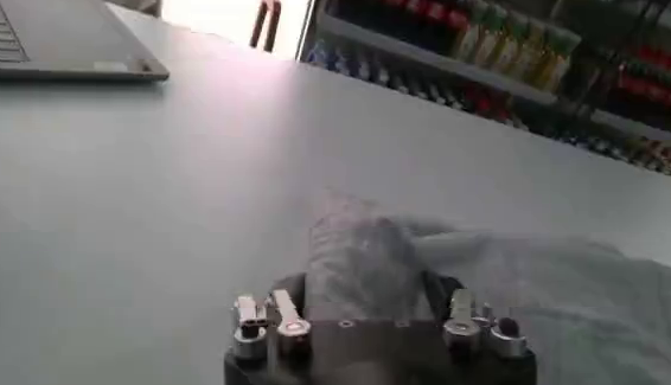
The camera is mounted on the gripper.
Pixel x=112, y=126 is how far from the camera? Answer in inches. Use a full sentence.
The camera is separated from pixel x=112, y=126 by 11.7 inches.
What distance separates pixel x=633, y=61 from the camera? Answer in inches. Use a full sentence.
Pixel x=633, y=61 appears at a camera distance of 52.8 inches.
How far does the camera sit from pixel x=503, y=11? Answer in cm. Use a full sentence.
Measured from the camera, pixel x=503, y=11 is 123.4 centimetres away.
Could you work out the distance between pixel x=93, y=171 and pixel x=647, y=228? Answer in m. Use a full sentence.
From pixel x=93, y=171 to pixel x=647, y=228 it is 0.584 metres.
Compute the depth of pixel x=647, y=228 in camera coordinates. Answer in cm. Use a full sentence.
Pixel x=647, y=228 is at a depth of 47.0 centimetres.
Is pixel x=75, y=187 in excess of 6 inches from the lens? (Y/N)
Y.
